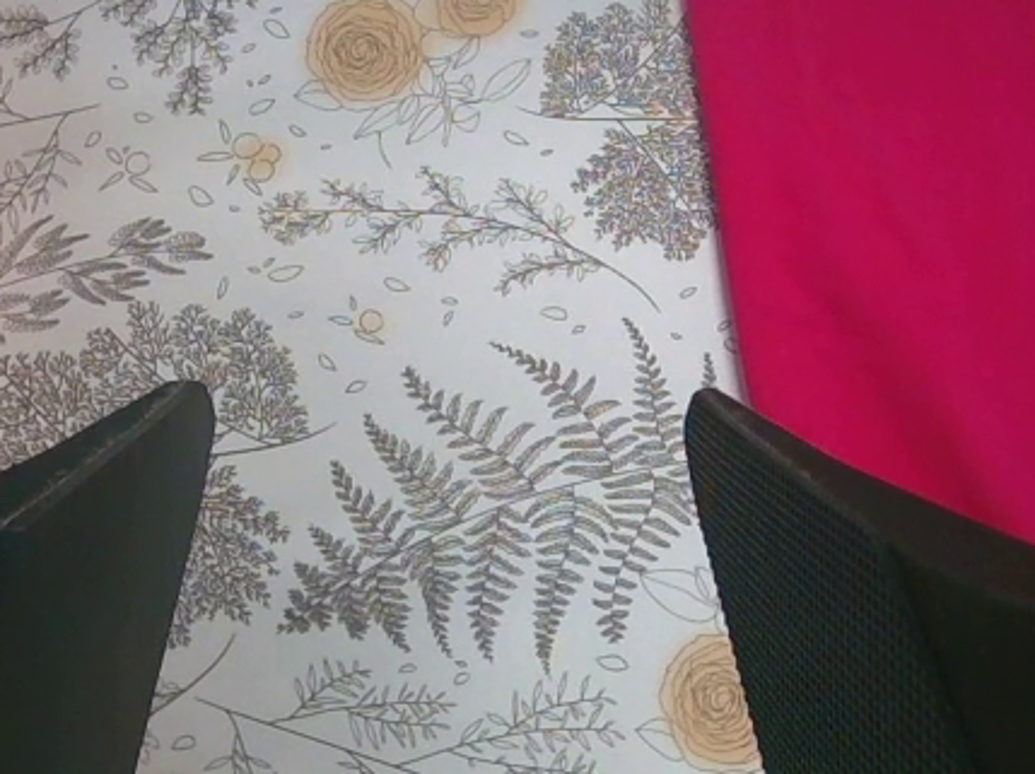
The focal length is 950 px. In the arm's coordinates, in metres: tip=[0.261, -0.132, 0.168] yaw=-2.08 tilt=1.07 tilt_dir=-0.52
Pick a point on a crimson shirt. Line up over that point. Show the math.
Crimson shirt: at (951, 143)
Where the gripper would land: (436, 443)
Error right in the image ≈ 0.165 m
Error up in the image ≈ 0.096 m
Image right, in the arm's axes = (cos(yaw), sin(yaw)) = (cos(-2.08), sin(-2.08)) = (-0.487, -0.873)
Image up, in the arm's axes = (-sin(yaw), cos(yaw)) = (0.873, -0.487)
Move = error right × image right + error up × image up = 0.165 × (-0.487, -0.873) + 0.096 × (0.873, -0.487) = (0.003, -0.191) m
Target = tip + move = (0.261, -0.132) + (0.003, -0.191) = (0.264, -0.323) m
Length of the move = √(0.003² + (-0.191)²) = 0.191 m
Lined up before the move (within 0.02 m)? 0.191 ≥ 0.02, so no
